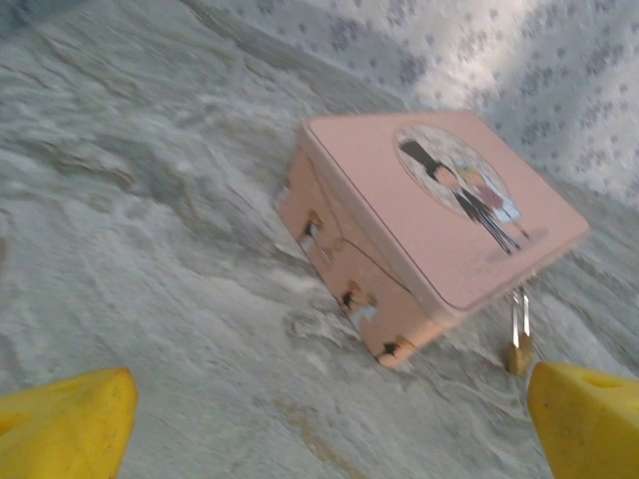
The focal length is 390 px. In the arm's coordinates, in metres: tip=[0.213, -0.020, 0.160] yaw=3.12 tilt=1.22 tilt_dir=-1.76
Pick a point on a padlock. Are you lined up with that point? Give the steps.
Padlock: pixel (518, 351)
Where the gripper would land if lowered vertically: below the picture
Offset right in the picture ≈ 0.224 m
Offset up in the picture ≈ 0.111 m
Picture right, in the arm's axes = (cos(yaw), sin(yaw)) = (cos(3.12), sin(3.12)) = (-1.000, 0.022)
Picture up, in the arm's axes = (-sin(yaw), cos(yaw)) = (-0.022, -1.000)
Move = offset right × picture right + offset up × picture up = 0.224 × (-1.000, 0.022) + 0.111 × (-0.022, -1.000) = (-0.226, -0.106) m
Goal = tip + move = (0.213, -0.020) + (-0.226, -0.106) = (-0.013, -0.126) m
Length of the move = √((-0.226)² + (-0.106)²) = 0.250 m
Lined up (within 0.02 m)? 0.250 ≥ 0.02, so no
